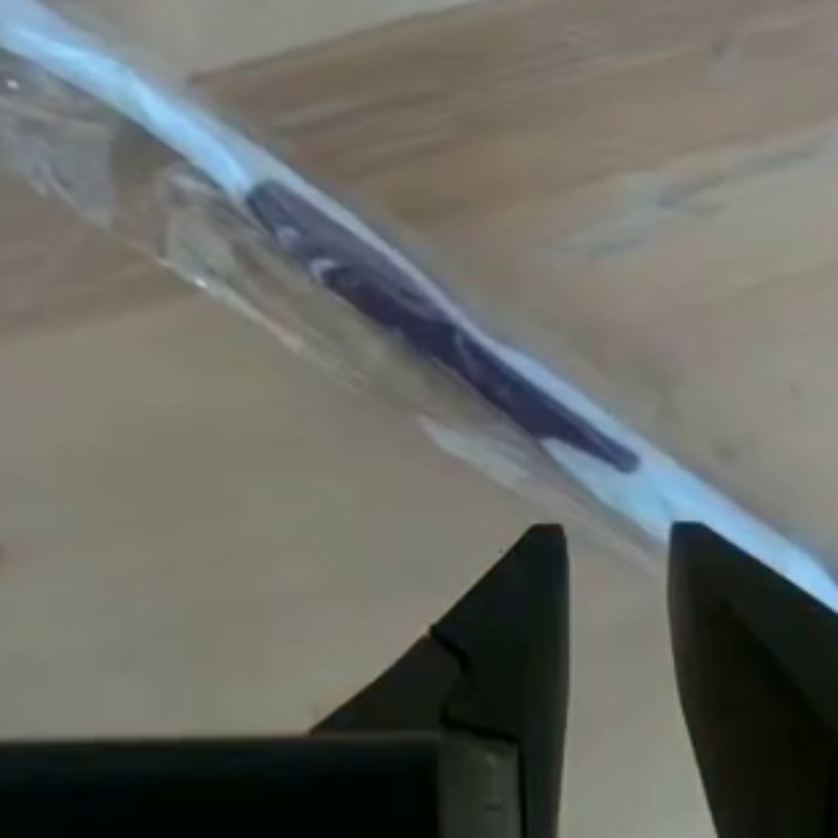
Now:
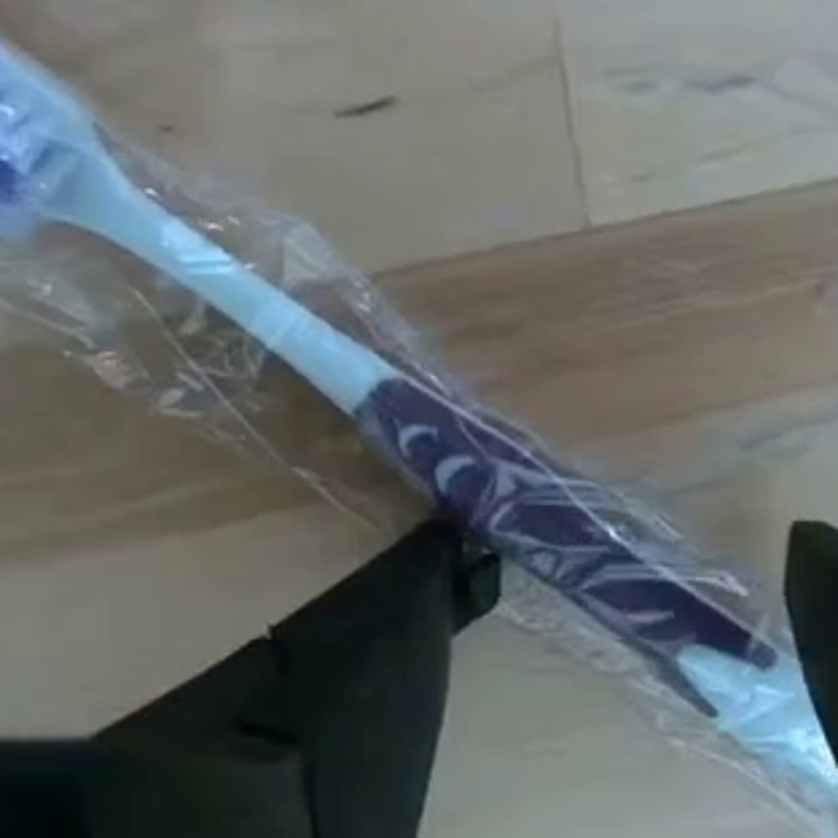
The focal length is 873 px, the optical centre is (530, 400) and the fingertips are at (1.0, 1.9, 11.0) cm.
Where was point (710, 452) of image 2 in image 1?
[629, 211]
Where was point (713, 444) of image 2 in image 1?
[631, 203]
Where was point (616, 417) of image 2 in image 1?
[540, 178]
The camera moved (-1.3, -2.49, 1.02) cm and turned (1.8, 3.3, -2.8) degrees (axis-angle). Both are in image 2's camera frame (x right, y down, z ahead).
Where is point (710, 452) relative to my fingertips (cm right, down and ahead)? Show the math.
Match in image 1: (629, 211)
Lens distortion: small
Corrected for the turn = (629, 211) rotated by (-1.8, -3.3, 2.8) degrees = (586, 244)
Shift in y = 244 - 452 = -208 px
Pixels from centre = 244 - 400 = -156 px
Depth = (focal length * move down - pixels from centre * move ahead) / shift = (873 * (-2.49) - (-156) * 1.02) / (-208) = (-2173.77 - (-159.12)) / (-208) = -2014.65 / (-208) = 9.7 cm
Right of the camera = (x - centre x) * depth / focal length = (710 - 530) * 9.7 / 873 = 2.0 cm
Down from the camera = (y - centre y) * depth / focal length = (452 - 400) * 9.7 / 873 = 0.6 cm
From the fingertips = (right, down, depth) - fingertips = (2.0, 0.6, 9.7) - (1.0, 1.9, 11.0) = (1.0, -1.3, -1.3) cm
Would the fingertips close on that exact spot? maybe
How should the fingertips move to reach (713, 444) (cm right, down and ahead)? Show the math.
Match in image 1: (631, 203)
Lens distortion: small
Corrected for the turn = (631, 203) rotated by (-1.8, -3.3, 2.8) degrees = (589, 236)
Shift in y = 236 - 444 = -208 px
Pixels from centre = 236 - 400 = -164 px
Depth = (focal length * move down - pixels from centre * move ahead) / shift = (873 * (-2.49) - (-164) * 1.02) / (-208) = (-2173.77 - (-167.28)) / (-208) = -2006.49 / (-208) = 9.6 cm
Right of the camera = (x - centre x) * depth / focal length = (713 - 530) * 9.6 / 873 = 2.0 cm
Down from the camera = (y - centre y) * depth / focal length = (444 - 400) * 9.6 / 873 = 0.5 cm
From the fingertips = (right, down, depth) - fingertips = (2.0, 0.5, 9.6) - (1.0, 1.9, 11.0) = (1.0, -1.4, -1.4) cm
Would the fingertips close on that exact spot? maybe
